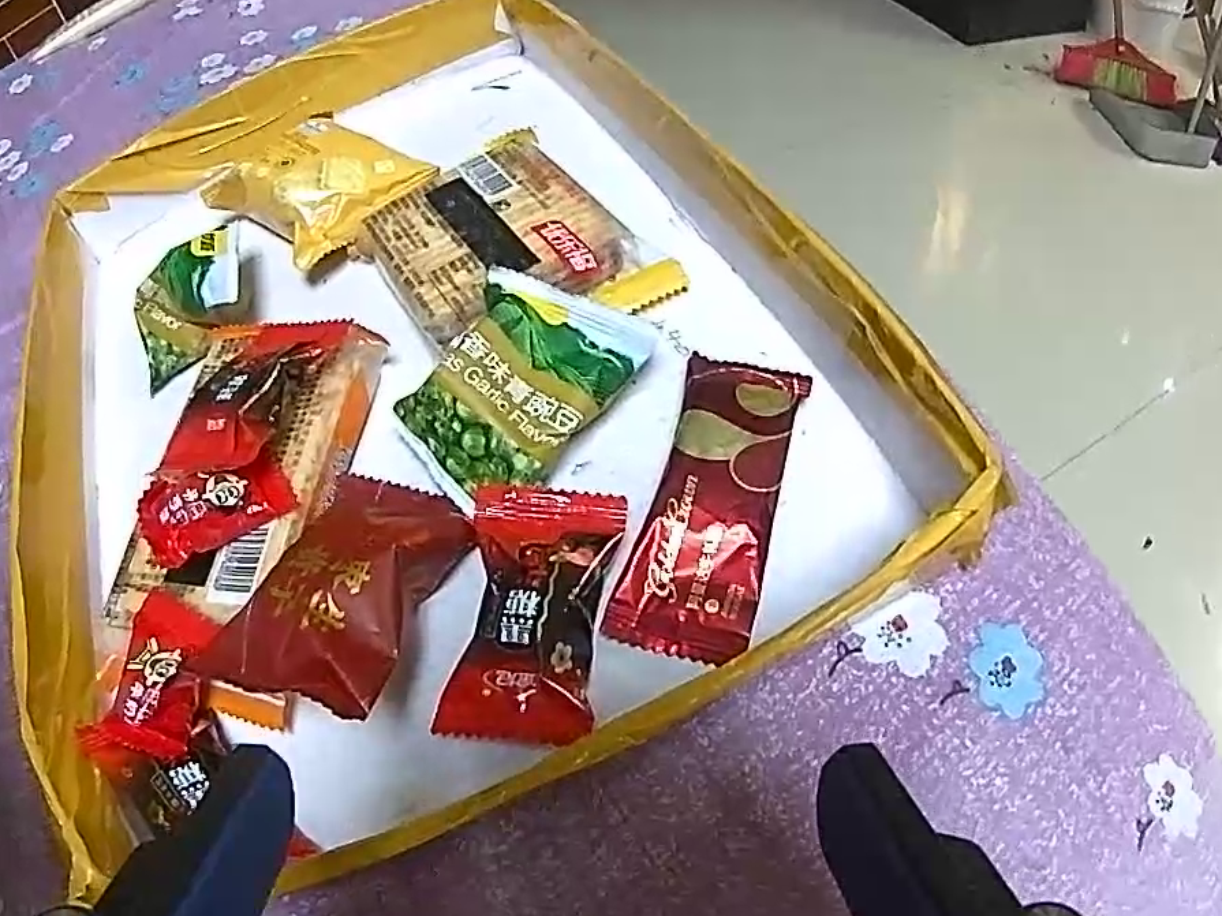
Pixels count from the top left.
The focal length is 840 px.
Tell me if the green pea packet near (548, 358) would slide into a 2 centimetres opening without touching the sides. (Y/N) N.
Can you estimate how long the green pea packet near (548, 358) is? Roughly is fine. It comes to about 6 centimetres.
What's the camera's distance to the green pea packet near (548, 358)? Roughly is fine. Estimated at 22 centimetres.
